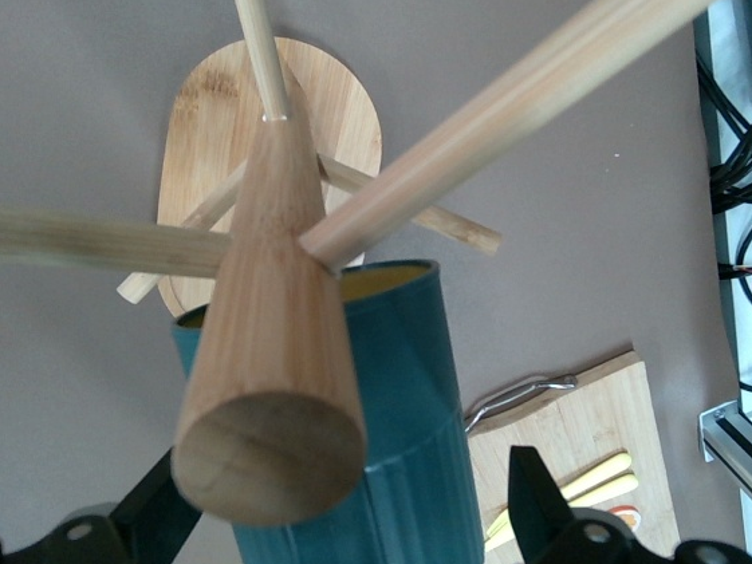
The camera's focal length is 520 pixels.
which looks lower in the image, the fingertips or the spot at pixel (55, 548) the spot at pixel (55, 548)
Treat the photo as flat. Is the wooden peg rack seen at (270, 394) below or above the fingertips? above
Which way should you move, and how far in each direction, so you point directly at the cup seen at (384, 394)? 1.0 cm to the right / 4.1 cm up
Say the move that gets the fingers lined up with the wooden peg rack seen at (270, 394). 0.3 cm to the left / 5.7 cm up
